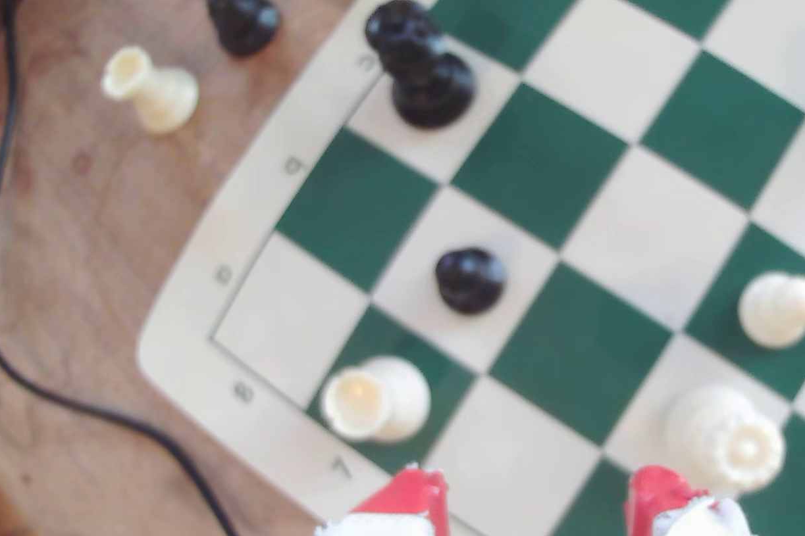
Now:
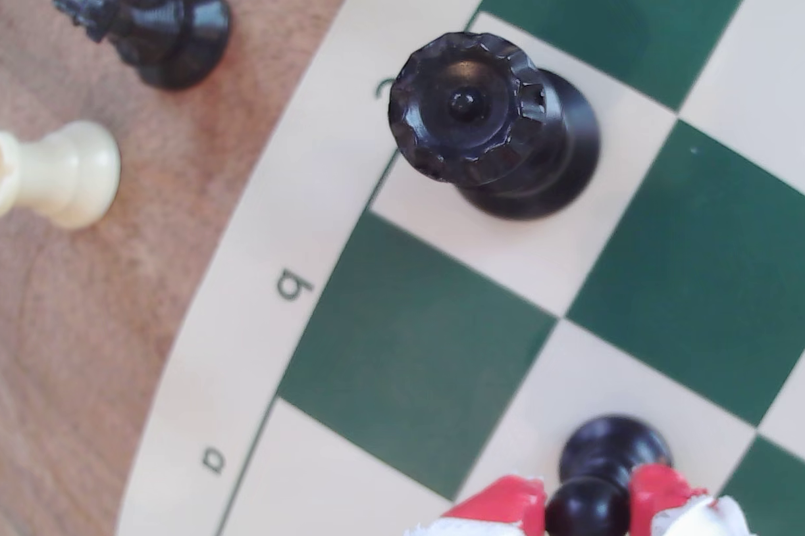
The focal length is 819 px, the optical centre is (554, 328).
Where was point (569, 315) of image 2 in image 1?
[451, 182]
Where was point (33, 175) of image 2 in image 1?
[151, 81]
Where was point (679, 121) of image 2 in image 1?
[521, 83]
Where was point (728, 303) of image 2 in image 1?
[543, 179]
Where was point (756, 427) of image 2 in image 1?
[558, 252]
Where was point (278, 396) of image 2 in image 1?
[275, 231]
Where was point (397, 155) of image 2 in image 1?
[365, 96]
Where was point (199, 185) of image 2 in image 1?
[246, 110]
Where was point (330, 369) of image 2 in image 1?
[309, 214]
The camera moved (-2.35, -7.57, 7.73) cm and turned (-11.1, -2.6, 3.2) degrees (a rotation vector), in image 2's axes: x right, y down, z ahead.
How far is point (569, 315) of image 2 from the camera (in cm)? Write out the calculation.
In image 1: (451, 182)
Lens distortion: small
With the camera's turn undone = (451, 182) rotated by (11.1, 2.6, -3.2) degrees = (471, 17)
Shift in y = 17 - 315 = -298 px
Pixels from centre = 17 - 328 = -311 px
Depth = (focal length * move down - pixels from centre * move ahead) / shift = (819 * (-7.57) - (-311) * 7.73) / (-298) = (-6199.83 - (-2404.03)) / (-298) = -3795.8 / (-298) = 12.7 cm
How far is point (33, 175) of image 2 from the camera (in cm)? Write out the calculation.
In image 1: (151, 81)
Lens distortion: too large to triangulate
Depth by eye ≈ 10.4 cm
